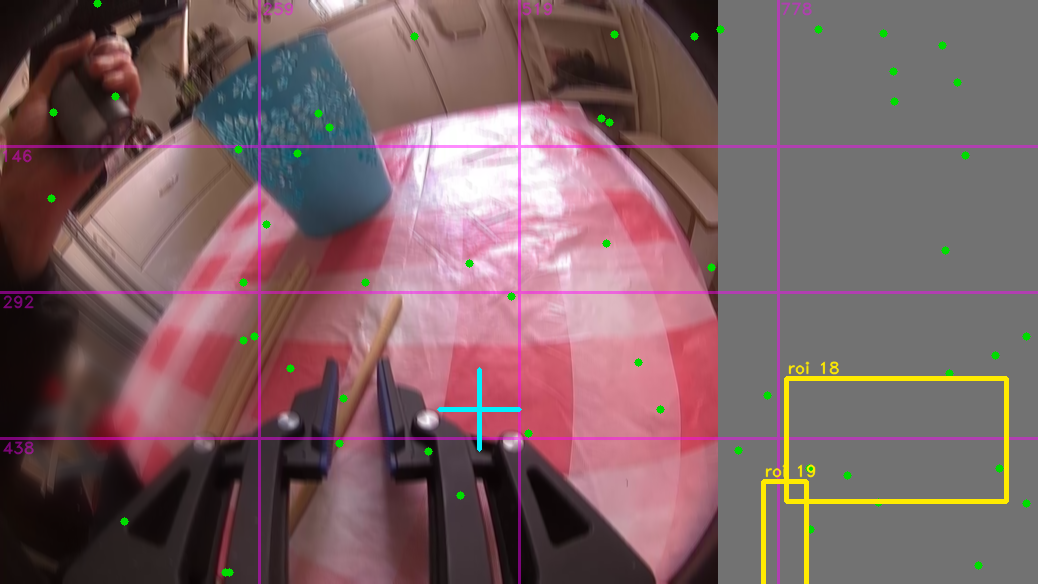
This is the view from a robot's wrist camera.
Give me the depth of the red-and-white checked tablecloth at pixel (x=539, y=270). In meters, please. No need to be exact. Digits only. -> 0.12
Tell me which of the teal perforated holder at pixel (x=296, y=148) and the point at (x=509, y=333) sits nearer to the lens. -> point at (x=509, y=333)
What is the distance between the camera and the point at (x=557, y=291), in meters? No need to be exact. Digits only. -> 0.11
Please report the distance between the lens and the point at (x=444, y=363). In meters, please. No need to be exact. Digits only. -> 0.12
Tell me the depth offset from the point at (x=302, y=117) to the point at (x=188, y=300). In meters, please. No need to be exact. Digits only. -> 0.15
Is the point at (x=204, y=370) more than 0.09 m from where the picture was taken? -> yes
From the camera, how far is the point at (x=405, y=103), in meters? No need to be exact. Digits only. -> 0.87
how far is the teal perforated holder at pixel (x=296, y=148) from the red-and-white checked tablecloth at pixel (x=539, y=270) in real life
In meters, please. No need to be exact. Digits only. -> 0.17
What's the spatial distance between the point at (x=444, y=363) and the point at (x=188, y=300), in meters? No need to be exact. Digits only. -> 0.32
